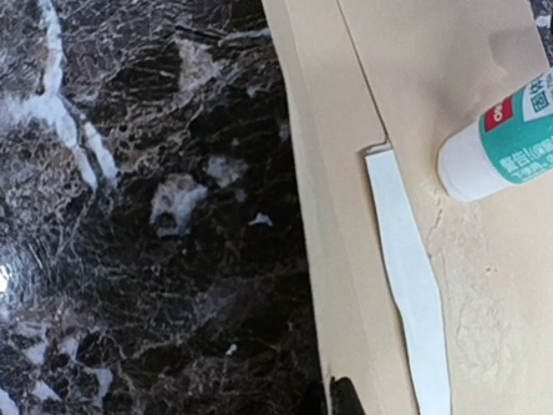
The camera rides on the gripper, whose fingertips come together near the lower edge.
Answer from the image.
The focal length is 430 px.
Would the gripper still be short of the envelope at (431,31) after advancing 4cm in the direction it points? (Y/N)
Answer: Y
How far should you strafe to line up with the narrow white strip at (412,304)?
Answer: Right 2.5cm
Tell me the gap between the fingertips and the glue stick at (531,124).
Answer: 8.2cm
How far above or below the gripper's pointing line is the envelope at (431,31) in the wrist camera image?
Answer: Up 7.4cm
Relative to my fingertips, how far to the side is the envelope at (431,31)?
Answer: Right 3.4cm
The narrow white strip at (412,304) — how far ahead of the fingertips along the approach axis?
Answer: 3.3cm
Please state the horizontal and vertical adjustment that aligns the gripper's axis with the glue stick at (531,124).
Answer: Right 4.9cm, up 5.8cm
